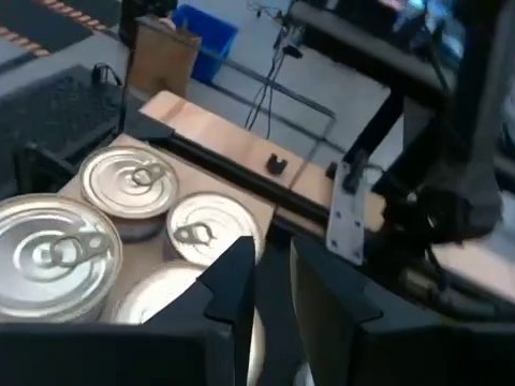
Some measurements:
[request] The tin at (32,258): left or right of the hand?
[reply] left
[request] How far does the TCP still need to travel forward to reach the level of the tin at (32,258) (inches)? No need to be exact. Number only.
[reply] 3
